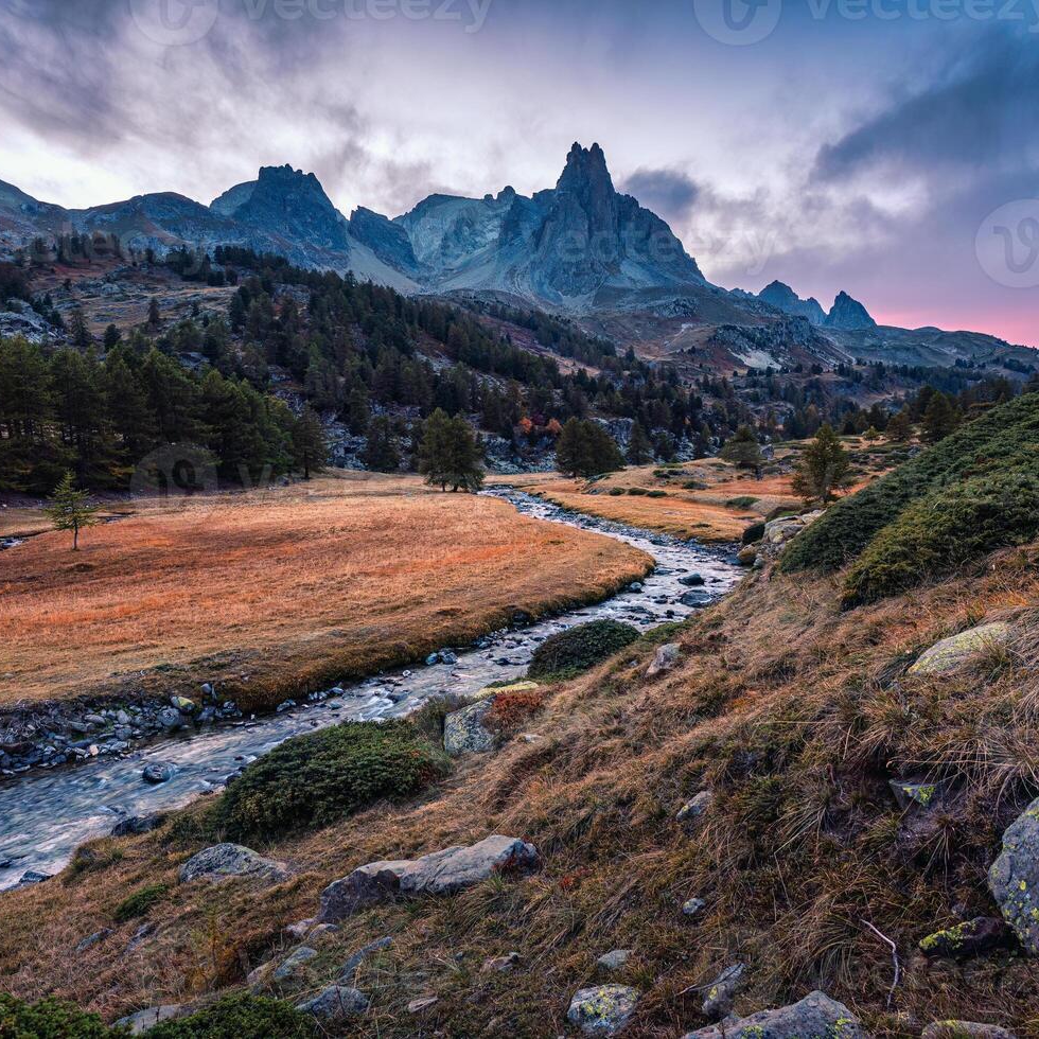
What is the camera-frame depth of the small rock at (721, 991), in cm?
385.9
